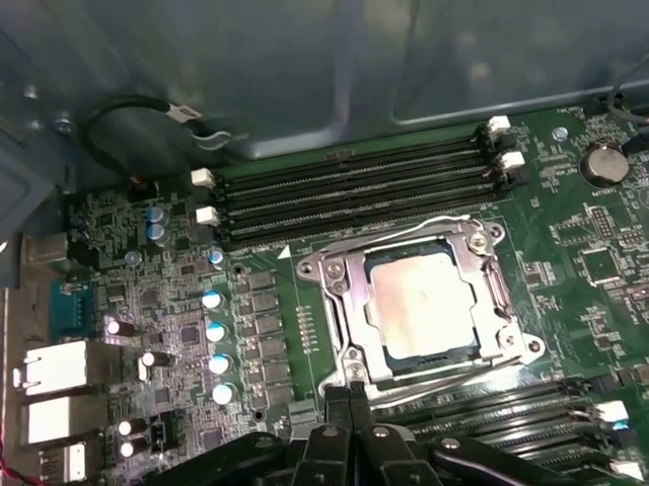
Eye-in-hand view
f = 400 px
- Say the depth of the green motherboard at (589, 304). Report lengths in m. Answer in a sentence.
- It's roughly 0.187 metres from the lens.
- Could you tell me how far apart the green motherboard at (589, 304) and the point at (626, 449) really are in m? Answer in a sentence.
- That's roughly 0.062 metres.
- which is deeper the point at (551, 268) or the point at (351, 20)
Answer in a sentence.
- The point at (551, 268) is the more distant one.
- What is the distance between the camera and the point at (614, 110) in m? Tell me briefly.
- 0.202 metres or so.
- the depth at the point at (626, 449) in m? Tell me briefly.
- Looks like 0.154 metres.
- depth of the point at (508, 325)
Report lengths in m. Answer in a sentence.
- That's 0.179 metres.
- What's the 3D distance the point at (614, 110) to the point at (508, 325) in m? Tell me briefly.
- approx 0.125 metres
